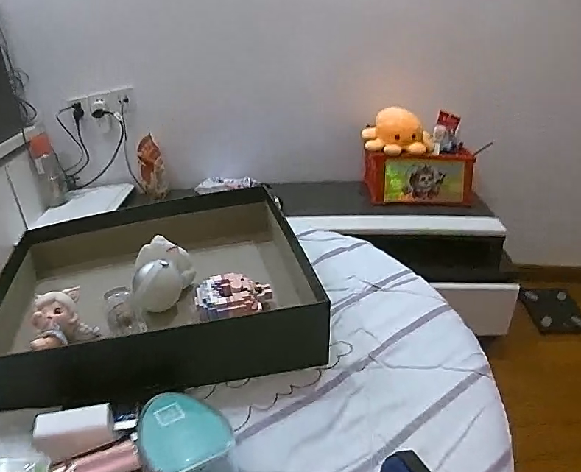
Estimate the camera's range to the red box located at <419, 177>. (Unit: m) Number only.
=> 1.32
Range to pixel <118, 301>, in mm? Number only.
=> 352
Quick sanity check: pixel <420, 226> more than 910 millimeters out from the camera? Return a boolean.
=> True
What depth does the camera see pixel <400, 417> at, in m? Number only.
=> 0.28
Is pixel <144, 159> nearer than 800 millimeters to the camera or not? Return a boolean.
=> False
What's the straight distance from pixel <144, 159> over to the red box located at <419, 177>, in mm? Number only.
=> 850
